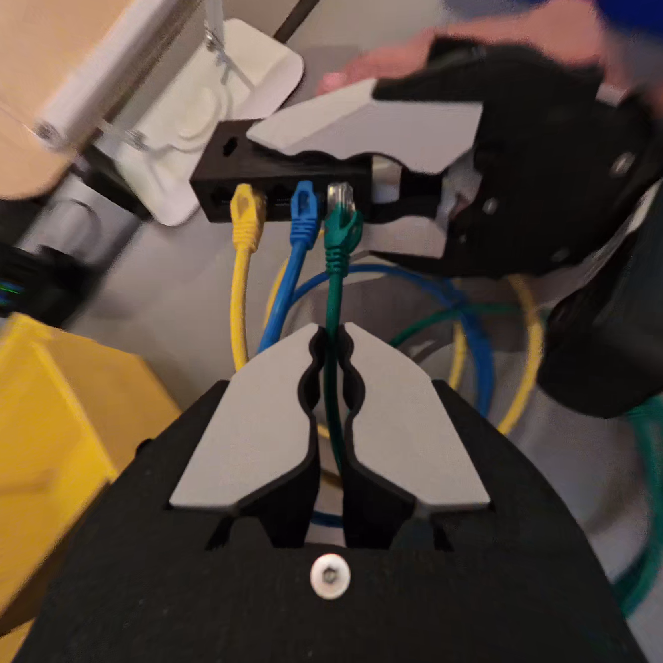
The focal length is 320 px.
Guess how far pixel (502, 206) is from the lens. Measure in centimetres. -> That's 13.9cm.
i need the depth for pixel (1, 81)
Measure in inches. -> Depth: 9.0in.
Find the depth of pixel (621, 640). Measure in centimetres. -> About 4.2cm from the camera.
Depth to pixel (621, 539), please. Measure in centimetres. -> That's 17.0cm.
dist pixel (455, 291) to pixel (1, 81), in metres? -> It comes to 0.334m.
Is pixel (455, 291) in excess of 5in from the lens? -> Yep.
